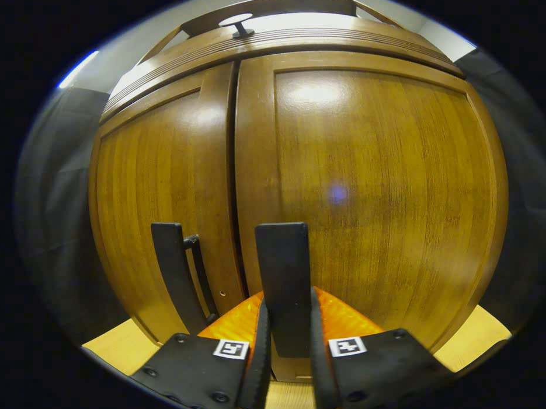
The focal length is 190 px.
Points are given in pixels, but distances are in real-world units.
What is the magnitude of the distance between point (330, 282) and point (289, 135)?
13.2cm

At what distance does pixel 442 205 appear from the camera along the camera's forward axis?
106mm

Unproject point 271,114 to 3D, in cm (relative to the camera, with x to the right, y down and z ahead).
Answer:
(-0.3, -7.8, 12.7)

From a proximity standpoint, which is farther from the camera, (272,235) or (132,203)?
(132,203)

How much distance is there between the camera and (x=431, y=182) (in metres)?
0.108

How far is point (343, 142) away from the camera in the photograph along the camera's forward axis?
4.79 inches

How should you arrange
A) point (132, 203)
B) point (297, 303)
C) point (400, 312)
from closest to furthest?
point (297, 303)
point (400, 312)
point (132, 203)

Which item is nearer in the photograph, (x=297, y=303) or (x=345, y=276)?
(x=297, y=303)

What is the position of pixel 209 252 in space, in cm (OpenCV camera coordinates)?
(-5.3, 4.4, 14.4)

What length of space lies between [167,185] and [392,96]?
21.7 cm

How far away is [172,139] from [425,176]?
22.3 centimetres

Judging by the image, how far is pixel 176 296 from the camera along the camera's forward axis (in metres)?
0.115

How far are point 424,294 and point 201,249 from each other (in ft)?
0.698

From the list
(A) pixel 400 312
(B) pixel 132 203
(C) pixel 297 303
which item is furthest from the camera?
(B) pixel 132 203

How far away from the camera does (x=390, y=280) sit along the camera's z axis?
0.121 m

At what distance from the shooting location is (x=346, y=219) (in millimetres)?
126

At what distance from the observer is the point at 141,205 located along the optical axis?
0.164 metres

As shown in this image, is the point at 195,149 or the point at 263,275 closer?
the point at 263,275

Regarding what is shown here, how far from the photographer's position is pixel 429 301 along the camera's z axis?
0.110m

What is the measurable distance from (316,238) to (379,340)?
0.300 feet

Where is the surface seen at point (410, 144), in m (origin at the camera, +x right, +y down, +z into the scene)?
(0.105, -0.055, 0.109)

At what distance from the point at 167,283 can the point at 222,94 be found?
0.592 ft

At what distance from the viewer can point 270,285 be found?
0.101 m
